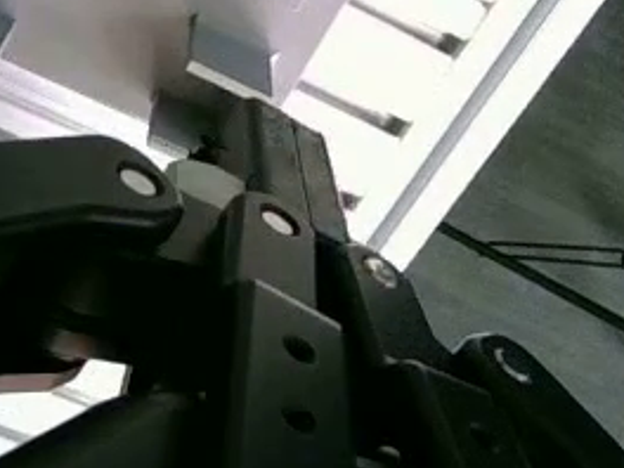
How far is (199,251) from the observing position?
11.3 cm

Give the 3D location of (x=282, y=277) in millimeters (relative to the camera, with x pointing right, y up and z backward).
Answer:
(-4, -5, -108)

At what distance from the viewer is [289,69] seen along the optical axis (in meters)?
0.366

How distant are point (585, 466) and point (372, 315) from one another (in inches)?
1.13

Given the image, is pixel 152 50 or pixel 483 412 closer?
pixel 483 412

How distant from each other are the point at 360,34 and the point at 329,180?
22.8cm

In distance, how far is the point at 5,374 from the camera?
0.344ft

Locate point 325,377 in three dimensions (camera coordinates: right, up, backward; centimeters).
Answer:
(0.1, -1.4, -9.2)

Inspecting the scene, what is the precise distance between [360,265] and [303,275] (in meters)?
0.015

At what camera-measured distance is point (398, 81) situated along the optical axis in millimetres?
379

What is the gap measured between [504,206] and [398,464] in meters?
1.347

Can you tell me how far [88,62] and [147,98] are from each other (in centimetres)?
2.7

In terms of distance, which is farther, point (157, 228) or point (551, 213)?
point (551, 213)

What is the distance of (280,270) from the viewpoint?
4.29 inches

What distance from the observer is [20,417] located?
465 mm

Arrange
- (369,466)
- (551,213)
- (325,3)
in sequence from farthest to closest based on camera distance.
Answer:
(551,213)
(325,3)
(369,466)

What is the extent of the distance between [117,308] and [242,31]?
263mm

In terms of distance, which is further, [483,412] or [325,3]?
[325,3]

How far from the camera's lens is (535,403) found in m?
0.115

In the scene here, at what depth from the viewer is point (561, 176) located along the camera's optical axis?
54.79 inches

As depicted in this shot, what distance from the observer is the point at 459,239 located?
1315 mm

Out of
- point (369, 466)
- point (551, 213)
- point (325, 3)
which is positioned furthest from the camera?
point (551, 213)

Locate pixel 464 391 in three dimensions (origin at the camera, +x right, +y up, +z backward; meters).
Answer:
(0.016, -0.016, -0.101)
